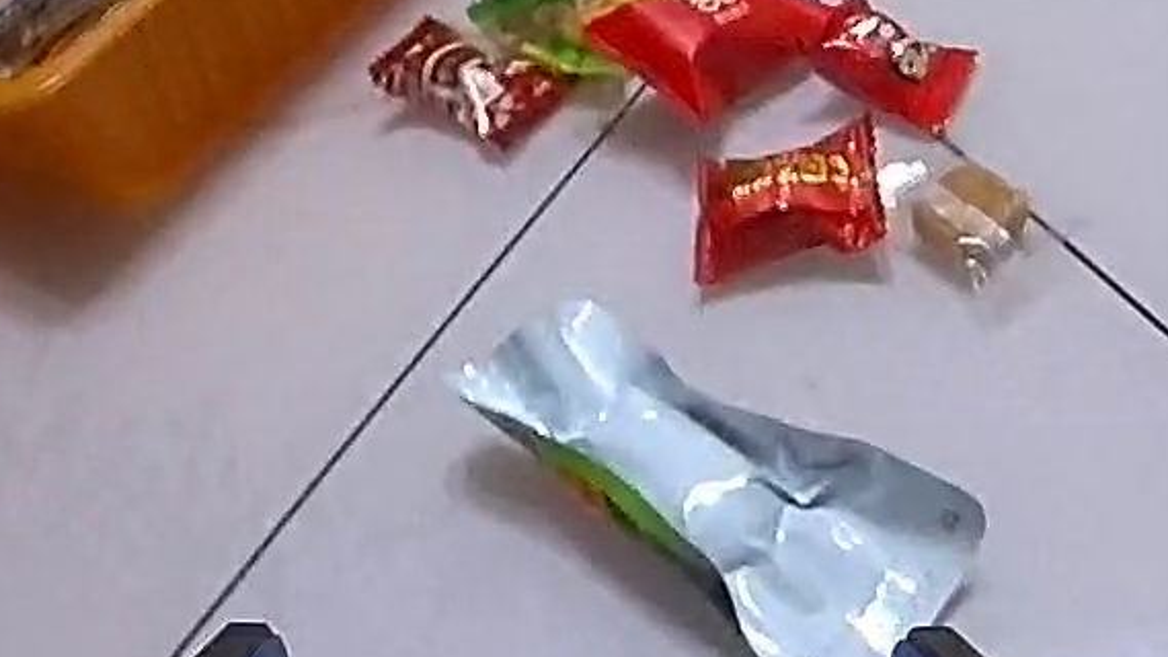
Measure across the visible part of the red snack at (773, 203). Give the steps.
Physical size ≈ 4.2 cm
Edges: (698, 220), (876, 181)
Size in the image = sqrt((876 - 698)^2 + (220 - 181)^2) = 182 px
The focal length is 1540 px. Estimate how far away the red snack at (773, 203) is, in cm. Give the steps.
Distance = focal length * physical size / size in the image = 1540 * 4.2 / 182 = 35.5 cm
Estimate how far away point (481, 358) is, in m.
0.332
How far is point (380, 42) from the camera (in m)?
0.473
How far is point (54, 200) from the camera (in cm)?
46.5
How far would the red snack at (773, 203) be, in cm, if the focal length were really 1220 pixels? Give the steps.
Distance = focal length * physical size / size in the image = 1220 * 4.2 / 182 = 28.2 cm
